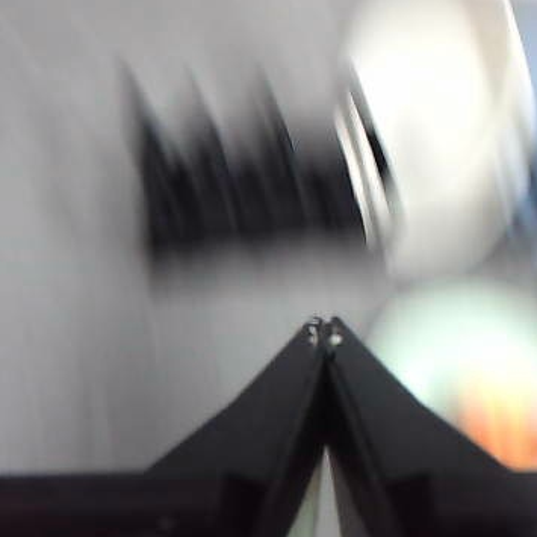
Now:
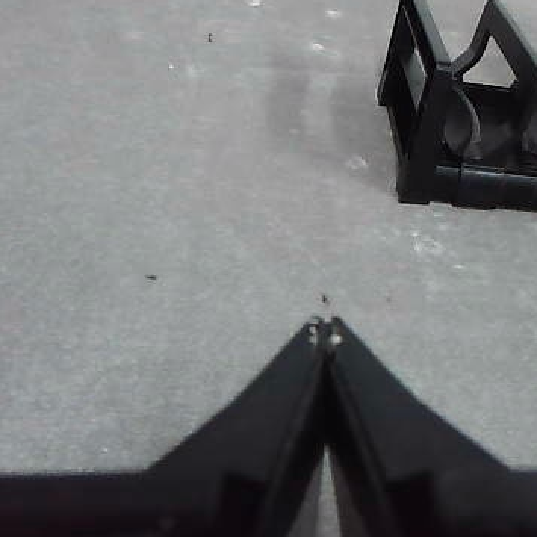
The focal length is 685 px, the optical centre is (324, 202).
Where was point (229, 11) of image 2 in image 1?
[10, 91]
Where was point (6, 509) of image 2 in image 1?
on the gripper
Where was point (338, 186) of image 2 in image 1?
[100, 285]
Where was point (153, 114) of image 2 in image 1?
out of view
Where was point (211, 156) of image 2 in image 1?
[0, 273]
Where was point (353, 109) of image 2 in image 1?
[116, 198]
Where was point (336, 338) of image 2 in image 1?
on the gripper
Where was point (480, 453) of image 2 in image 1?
on the gripper
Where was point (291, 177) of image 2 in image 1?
[64, 283]
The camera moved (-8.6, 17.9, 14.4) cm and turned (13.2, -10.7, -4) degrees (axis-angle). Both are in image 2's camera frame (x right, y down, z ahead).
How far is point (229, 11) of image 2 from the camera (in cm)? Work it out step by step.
Same point in image 1: (10, 91)
Lens distortion: small
Without the rotation = (10, 91) rotated by (-13.2, 10.7, 4) degrees = (160, 236)
Disparity in y = 236 - 11 = 225 px
Pixels from centre = 236 - 202 = 34 px
Depth = (focal length × move down - pixels from centre × move ahead) / disparity = (685 × 17.9 - 34 × 14.4) / 225 = (12261.5 - 489.6) / 225 = 11771.9 / 225 = 52.3 cm
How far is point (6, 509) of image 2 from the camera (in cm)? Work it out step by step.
Same point in image 1: it moves with the camera, so can't triangulate
Estimated depth ≈ 5.3 cm
